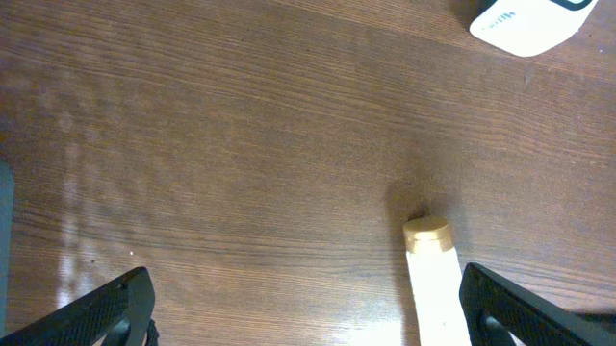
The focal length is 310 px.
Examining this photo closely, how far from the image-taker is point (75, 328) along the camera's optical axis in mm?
65

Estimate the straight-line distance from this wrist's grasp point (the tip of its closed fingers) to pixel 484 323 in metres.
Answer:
0.050

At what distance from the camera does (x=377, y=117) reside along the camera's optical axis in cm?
34.2

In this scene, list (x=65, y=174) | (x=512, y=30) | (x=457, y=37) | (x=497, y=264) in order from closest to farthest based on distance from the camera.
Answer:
1. (x=65, y=174)
2. (x=512, y=30)
3. (x=457, y=37)
4. (x=497, y=264)

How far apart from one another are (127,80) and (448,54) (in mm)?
340

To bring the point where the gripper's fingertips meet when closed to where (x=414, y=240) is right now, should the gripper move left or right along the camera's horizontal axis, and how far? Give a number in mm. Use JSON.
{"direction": "right", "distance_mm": 111}

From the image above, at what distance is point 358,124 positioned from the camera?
339mm

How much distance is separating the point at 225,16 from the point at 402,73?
0.196m

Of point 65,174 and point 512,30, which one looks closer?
point 65,174

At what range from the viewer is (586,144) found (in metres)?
0.386

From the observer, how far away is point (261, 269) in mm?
332

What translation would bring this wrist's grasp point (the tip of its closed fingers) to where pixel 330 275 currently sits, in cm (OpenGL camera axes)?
(2.5, -7.9, -24.9)

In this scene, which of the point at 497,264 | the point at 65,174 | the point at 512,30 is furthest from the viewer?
the point at 497,264

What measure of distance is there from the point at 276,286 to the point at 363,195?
13.6cm

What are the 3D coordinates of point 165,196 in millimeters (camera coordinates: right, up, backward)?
(-144, -23, -313)

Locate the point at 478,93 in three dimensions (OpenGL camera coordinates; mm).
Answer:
(197, 93, -359)

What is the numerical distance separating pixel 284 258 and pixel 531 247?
1.002 ft

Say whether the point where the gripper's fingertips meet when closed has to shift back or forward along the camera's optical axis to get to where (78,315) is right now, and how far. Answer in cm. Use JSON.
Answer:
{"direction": "back", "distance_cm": 3.0}

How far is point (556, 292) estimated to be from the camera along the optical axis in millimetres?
392

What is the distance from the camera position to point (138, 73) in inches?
11.91

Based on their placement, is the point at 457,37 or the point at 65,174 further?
the point at 457,37

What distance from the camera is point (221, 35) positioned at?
0.312 meters

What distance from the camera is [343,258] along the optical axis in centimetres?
34.6

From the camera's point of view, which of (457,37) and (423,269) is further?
(457,37)

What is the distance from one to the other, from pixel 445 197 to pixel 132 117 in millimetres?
345

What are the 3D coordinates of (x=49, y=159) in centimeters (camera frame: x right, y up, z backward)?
(-24.7, 1.4, -29.5)

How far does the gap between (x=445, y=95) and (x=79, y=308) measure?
371 mm
